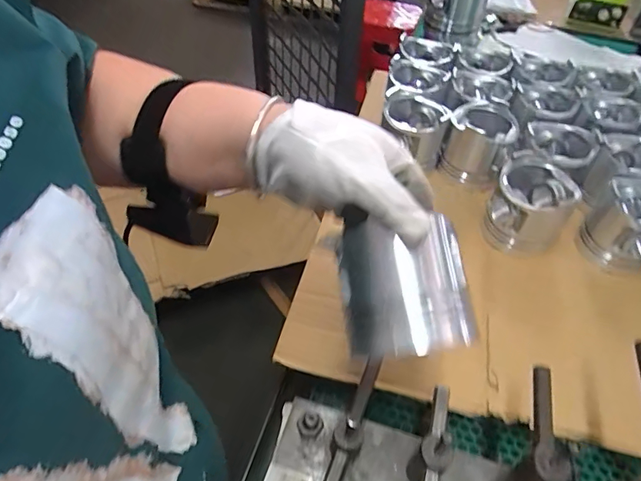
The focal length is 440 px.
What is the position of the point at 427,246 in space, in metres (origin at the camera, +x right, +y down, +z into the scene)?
(0.063, 0.004, 0.259)

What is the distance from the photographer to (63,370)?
13.8 centimetres

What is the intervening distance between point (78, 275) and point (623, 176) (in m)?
0.574

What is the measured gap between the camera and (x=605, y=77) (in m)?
0.693

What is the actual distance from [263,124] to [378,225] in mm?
93

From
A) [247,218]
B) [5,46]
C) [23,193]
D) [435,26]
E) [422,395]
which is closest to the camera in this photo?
[23,193]

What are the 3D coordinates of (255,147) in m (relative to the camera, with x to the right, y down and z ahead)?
(-0.041, -0.058, 0.281)

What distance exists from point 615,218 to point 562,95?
25.3 cm

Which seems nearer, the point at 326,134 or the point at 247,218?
the point at 326,134

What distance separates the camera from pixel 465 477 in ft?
1.080

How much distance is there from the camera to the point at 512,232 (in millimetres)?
493

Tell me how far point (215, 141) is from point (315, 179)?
0.088 m

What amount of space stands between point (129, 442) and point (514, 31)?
4.353 ft

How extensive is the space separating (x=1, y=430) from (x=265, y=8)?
1.723m

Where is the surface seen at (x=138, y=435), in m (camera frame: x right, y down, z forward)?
(-0.078, 0.084, 0.190)

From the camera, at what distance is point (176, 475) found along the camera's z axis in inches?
9.02

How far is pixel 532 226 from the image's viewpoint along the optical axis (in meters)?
0.472

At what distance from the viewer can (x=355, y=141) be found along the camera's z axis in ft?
0.830

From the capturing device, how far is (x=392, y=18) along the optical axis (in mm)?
2191

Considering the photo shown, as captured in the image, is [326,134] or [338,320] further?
[338,320]

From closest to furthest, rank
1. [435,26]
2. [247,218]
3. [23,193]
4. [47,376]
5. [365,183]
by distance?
[47,376]
[23,193]
[365,183]
[435,26]
[247,218]

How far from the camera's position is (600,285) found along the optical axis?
520 millimetres

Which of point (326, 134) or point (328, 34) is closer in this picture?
point (326, 134)
